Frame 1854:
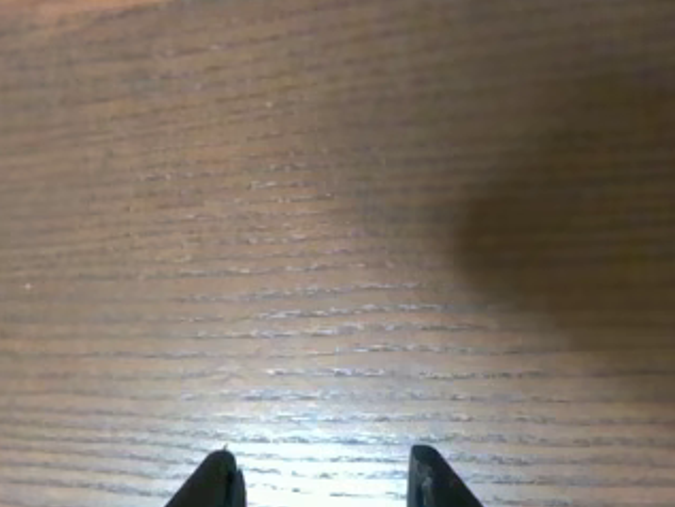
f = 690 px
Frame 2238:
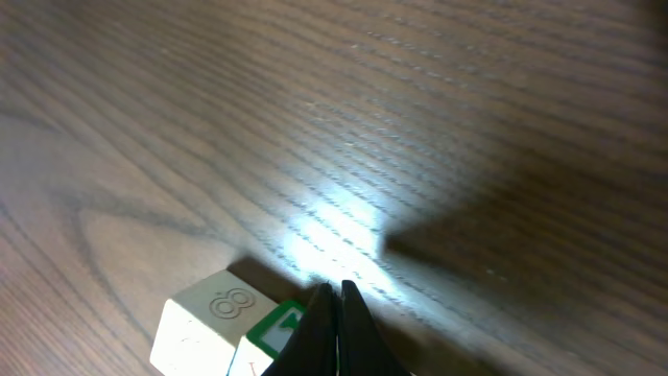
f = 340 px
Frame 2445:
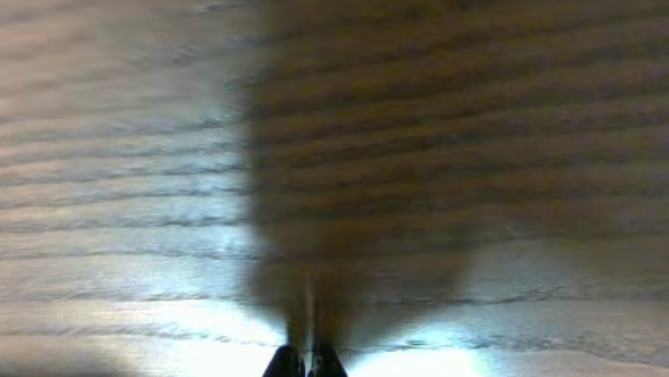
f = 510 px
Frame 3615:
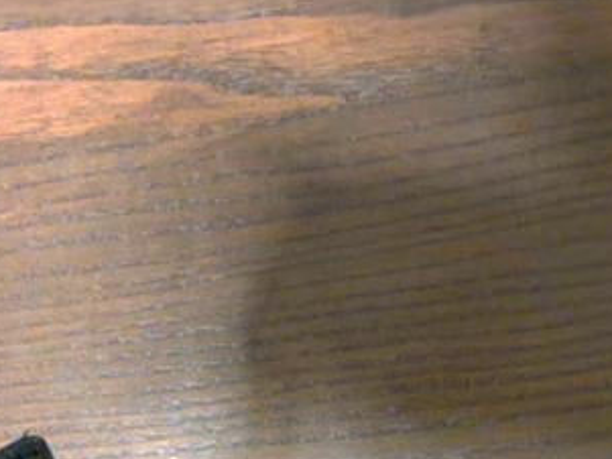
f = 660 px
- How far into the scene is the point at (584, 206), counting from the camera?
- Approximately 14.2 cm.
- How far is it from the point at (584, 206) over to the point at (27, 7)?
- Close to 15.0 cm.
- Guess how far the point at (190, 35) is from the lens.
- Roughly 17.0 cm.
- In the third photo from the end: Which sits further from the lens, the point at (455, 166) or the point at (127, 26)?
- The point at (127, 26) is further.
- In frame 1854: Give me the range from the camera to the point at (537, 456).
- Approximately 16.7 cm.
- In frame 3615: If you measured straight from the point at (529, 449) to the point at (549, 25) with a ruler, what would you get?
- 9.7 cm or so.
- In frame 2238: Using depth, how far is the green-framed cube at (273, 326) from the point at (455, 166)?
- It's about 7.9 cm.
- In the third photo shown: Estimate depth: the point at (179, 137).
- Close to 8.4 cm.
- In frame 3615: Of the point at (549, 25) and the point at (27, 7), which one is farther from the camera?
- Probably the point at (27, 7).
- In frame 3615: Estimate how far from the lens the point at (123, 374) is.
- Looks like 15.7 cm.
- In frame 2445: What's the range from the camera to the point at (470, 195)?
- Depth: 8.3 cm.
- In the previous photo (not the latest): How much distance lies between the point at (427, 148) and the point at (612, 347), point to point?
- Straight line: 4.7 cm.
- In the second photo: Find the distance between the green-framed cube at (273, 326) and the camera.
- Its depth is about 11.4 cm.
